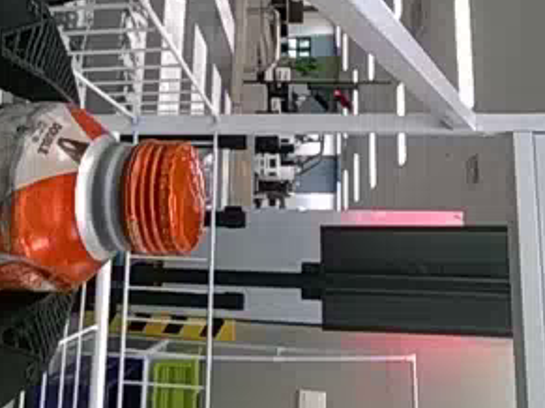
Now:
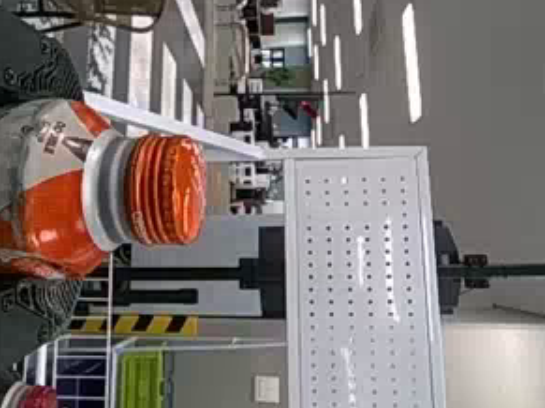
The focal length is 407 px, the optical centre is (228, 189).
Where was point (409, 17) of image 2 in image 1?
[463, 1]
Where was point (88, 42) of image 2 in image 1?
[121, 16]
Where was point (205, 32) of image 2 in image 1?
[235, 17]
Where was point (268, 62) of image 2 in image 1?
[294, 52]
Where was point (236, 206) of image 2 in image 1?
[260, 198]
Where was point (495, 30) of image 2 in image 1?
out of view
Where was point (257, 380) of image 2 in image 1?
[301, 395]
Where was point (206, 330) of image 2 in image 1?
[246, 336]
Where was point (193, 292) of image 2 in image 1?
[239, 297]
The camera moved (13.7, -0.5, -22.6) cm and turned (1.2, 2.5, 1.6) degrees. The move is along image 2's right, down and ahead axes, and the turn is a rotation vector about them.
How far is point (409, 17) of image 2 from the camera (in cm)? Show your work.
In image 1: (463, 1)
Lens distortion: small
Without the rotation = (463, 1) rotated by (-1.2, -2.5, -1.6) degrees = (433, 9)
Parallax in x = 433 - 409 = 24 px
Pixels from centre = 433 - 228 = 205 px
Depth = (focal length * move right - pixels from centre * move ahead) / parallax = (407 * 13.7 - 205 * (-22.6)) / 24 = (5575.9 - (-4633)) / 24 = 10208.9 / 24 = 425.4 cm
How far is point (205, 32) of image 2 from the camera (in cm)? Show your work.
In image 1: (235, 17)
Lens distortion: small
Without the rotation = (235, 17) rotated by (-1.2, -2.5, -1.6) degrees = (213, 27)
Parallax in x = 213 - 205 = 8 px, too small to triangulate
Depth: about 667.7 cm
